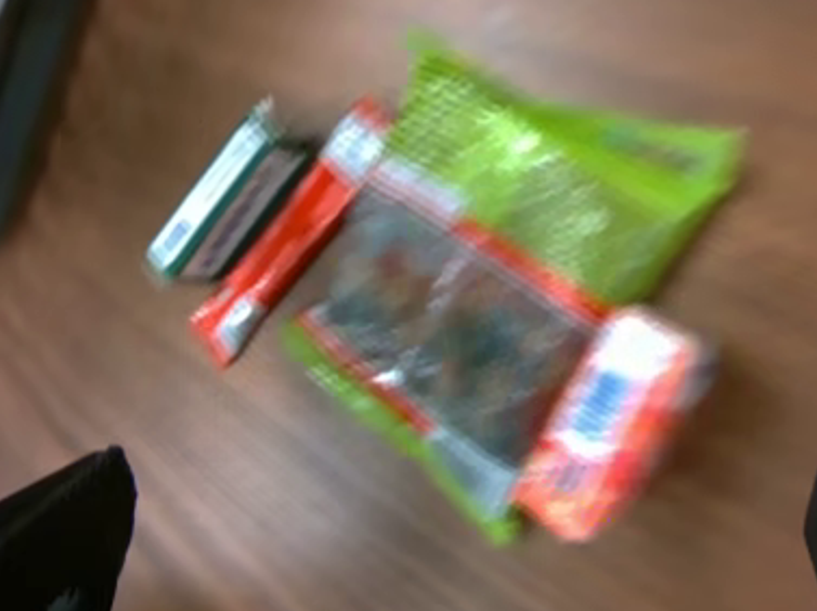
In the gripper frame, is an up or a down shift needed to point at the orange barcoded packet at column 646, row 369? In the tool frame, pointing straight at the orange barcoded packet at column 646, row 369 requires the gripper to move down.
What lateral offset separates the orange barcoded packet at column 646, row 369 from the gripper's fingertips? Laterally, the orange barcoded packet at column 646, row 369 lies away from the gripper tips by 5.3cm right.
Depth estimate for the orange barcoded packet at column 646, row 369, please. The z-distance from the camera to the orange barcoded packet at column 646, row 369 is 21.2cm.
